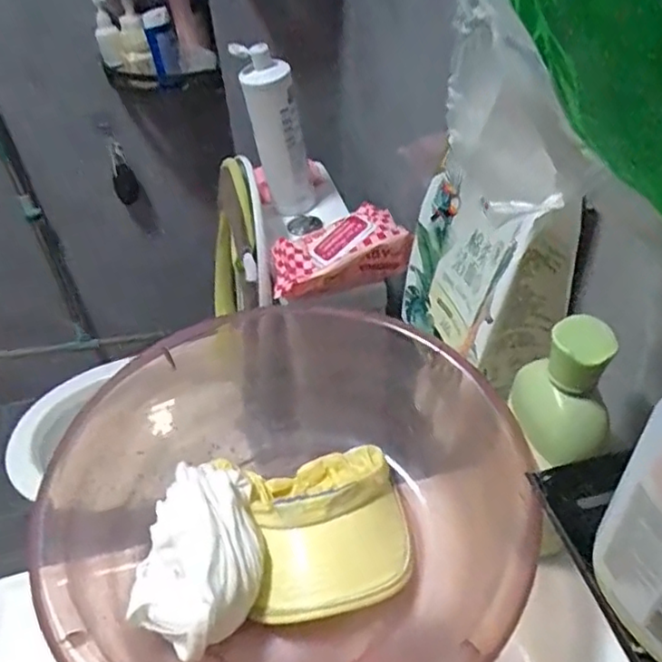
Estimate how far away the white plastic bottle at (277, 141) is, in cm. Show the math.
Edges: (254, 44), (303, 214)
Actual size ≈ 26.8 cm
Apparent size = sqrt((303 - 254)^2 + (214 - 44)^2) = 177 px
Focal length ≈ 630 px
Distance from the camera = focal length * actual size / apparent size = 630 * 26.8 / 177 = 95.4 cm
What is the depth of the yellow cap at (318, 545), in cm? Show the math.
Edges: (331, 452), (330, 616)
Actual size ≈ 13.3 cm
Apparent size = sqrt((331 - 330)^2 + (616 - 452)^2) = 164 px
Distance from the camera = focal length * actual size / apparent size = 630 * 13.3 / 164 = 51.1 cm
